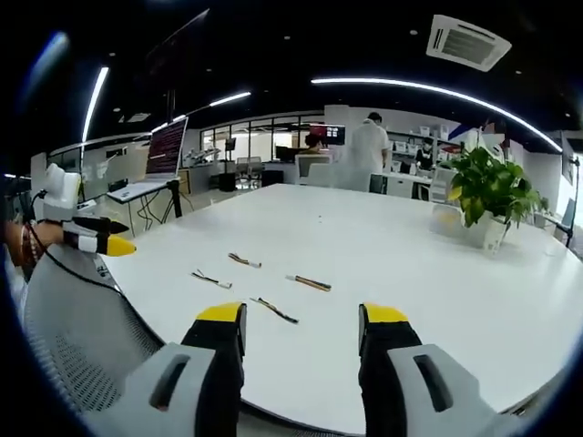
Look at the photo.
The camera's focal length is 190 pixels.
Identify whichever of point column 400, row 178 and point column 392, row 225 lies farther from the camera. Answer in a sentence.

I'd go with point column 400, row 178.

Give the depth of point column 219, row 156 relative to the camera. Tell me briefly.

About 5.63 m from the camera.

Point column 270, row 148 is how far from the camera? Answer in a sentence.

It's about 5.88 m away.

